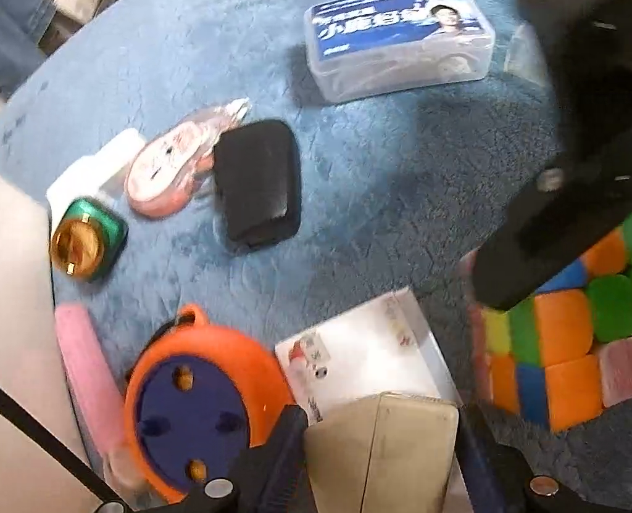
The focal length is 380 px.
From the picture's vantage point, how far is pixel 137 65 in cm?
26.0

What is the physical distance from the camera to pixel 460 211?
155mm

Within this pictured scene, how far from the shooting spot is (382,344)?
0.127m

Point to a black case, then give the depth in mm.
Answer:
(257,190), 157 mm

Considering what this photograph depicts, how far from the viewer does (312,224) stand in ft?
0.559

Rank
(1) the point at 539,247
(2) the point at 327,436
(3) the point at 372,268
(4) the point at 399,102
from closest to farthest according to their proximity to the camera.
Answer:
(1) the point at 539,247
(2) the point at 327,436
(3) the point at 372,268
(4) the point at 399,102

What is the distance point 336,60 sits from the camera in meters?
0.161

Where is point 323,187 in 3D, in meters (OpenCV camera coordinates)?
(0.003, -0.032, 0.175)

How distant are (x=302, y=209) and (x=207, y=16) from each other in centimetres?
21.2

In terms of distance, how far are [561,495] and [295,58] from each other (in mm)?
239

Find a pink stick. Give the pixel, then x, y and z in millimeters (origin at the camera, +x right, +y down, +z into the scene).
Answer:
(87, 375), at (-118, 53, 160)

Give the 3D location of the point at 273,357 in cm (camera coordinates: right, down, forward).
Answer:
(-1.6, 3.7, 13.7)

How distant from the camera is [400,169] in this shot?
16.8cm

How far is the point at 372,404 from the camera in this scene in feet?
0.321

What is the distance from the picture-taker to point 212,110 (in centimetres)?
19.3

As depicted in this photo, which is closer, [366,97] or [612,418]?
[612,418]

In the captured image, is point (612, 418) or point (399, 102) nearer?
point (612, 418)

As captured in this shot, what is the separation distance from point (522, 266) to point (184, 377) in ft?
0.397

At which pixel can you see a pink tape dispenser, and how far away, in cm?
(168, 171), 18.5 cm

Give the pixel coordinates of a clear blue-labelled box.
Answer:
(402,42)

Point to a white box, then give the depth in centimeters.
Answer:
(371, 350), 12.7 centimeters

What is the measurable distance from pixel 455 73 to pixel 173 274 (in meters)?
0.174

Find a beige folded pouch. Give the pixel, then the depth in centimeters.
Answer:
(384,498), 8.7 centimeters
